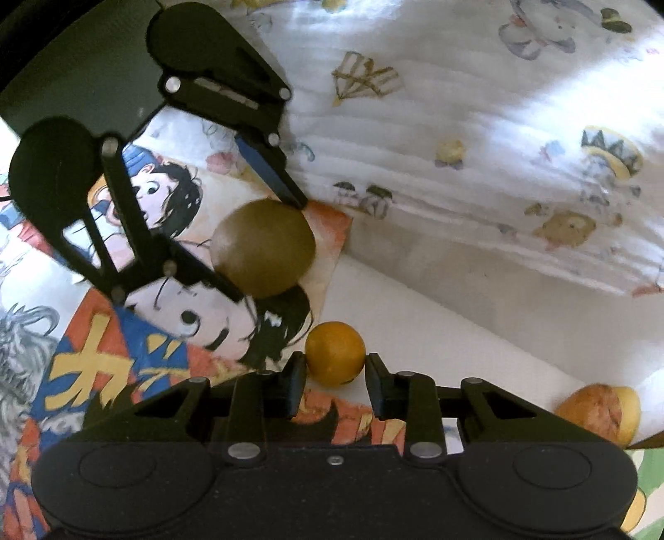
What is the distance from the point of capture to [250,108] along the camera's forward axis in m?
0.127

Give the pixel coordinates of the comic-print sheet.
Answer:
(174, 332)

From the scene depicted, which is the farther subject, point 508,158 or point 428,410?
point 508,158

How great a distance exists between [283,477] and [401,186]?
0.462 feet

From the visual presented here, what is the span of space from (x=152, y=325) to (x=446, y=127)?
0.594 ft

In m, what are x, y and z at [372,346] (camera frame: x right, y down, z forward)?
(0.023, 0.037, 0.187)

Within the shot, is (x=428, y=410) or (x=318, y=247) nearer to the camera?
(x=428, y=410)

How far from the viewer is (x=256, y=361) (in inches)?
6.28

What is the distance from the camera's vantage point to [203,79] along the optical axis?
0.110 meters

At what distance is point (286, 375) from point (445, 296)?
0.153 m

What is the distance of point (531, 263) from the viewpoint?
14.7 cm

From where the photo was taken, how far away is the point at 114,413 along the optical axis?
115 mm

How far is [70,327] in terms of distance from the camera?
12.4 centimetres

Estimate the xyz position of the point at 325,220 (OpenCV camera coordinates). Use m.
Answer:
(-0.006, -0.044, 0.208)

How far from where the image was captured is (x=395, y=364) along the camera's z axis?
185 millimetres

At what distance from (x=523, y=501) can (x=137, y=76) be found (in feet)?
0.554

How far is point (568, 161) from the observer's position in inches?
3.92

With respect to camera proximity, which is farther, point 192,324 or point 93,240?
point 192,324
